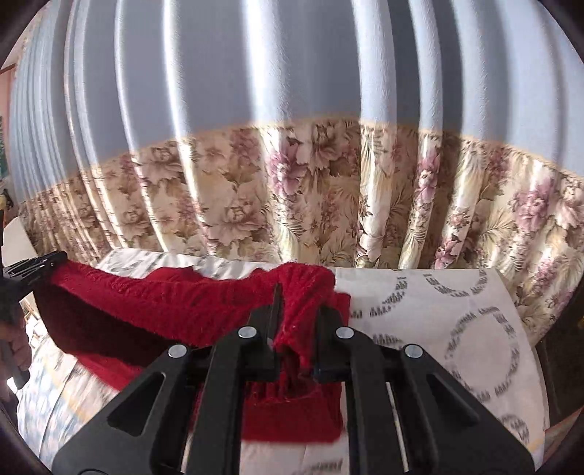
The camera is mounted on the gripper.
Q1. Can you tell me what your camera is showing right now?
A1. A dark red garment is spread over a white patterned cloth, with black gripper fingers in front of it and floral curtains behind.

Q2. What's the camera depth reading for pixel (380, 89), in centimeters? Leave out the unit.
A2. 32.0

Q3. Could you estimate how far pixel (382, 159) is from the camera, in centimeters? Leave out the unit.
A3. 38.3

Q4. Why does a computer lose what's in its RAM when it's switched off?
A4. Ordinary RAM is volatile, so it needs constant power to hold its data.

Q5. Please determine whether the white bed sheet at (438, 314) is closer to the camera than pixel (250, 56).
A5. Yes.

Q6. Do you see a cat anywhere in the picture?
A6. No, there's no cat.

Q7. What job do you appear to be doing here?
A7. Handling or folding a garment.

